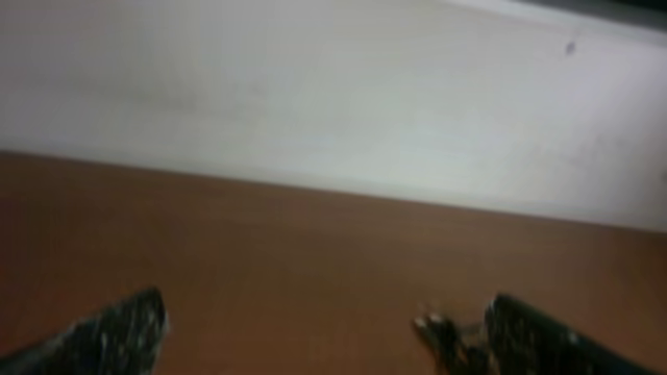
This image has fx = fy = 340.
Query: Determine whether the spot at pixel (x=277, y=301) is positioned at a distance of less than 200 mm from the camera.
Result: no
Query: Could you estimate how far the spot at pixel (x=370, y=319) is from the camera (millimetres)?
Result: 318 mm
Query: Work out how far the spot at pixel (x=309, y=267) is from the spot at pixel (x=424, y=55). Answer in millimetres.
Result: 283 mm
Query: What distance is the spot at pixel (x=424, y=55) from the camera at (millimetres)?
Result: 407 mm
Query: The spot at pixel (x=295, y=119): less than 700 mm from camera?
Result: yes
Query: Give me the depth of the spot at pixel (x=281, y=76). Answer in millimetres.
Result: 405 mm
